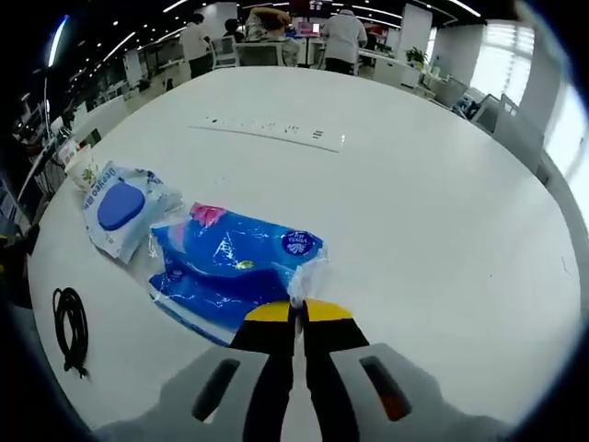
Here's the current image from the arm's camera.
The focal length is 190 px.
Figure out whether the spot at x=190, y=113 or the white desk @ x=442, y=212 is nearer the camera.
The white desk @ x=442, y=212 is closest.
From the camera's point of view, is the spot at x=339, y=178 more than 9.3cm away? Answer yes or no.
yes
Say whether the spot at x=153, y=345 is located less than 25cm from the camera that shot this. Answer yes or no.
yes
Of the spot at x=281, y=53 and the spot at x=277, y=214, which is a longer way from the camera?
Farther: the spot at x=281, y=53
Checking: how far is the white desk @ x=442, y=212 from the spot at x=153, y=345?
Around 33.7cm, point to point.
